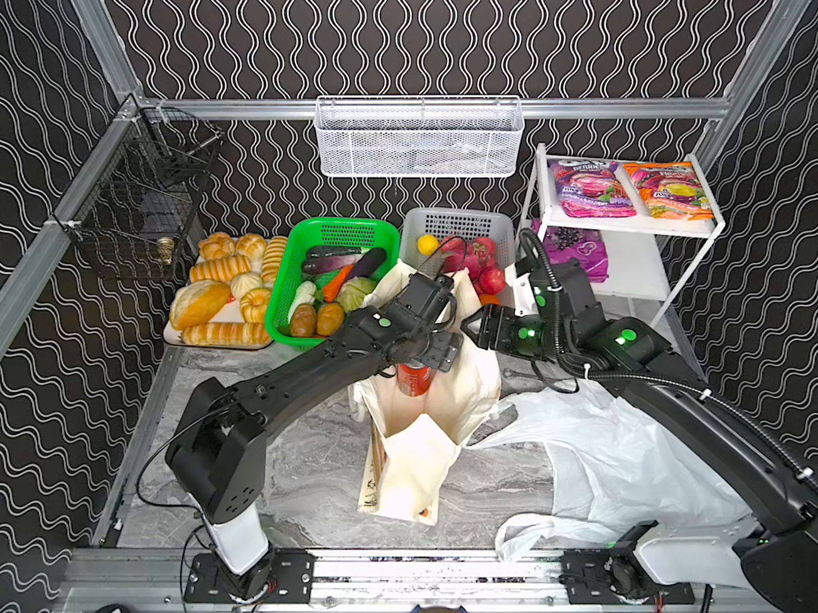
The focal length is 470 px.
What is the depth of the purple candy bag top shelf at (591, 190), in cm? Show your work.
Edges: (556, 190), (626, 190)
True size ≈ 12.0 cm
Size in pixels = 626 - 556 = 70 px
Distance = focal length × true size / size in pixels = 470 × 12.0 / 70 = 80.6 cm
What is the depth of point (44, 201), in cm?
71.9
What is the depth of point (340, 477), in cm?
86.6
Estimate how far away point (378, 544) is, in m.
0.80
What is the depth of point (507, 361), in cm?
102.0
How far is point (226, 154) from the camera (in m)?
1.06
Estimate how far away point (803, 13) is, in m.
0.79
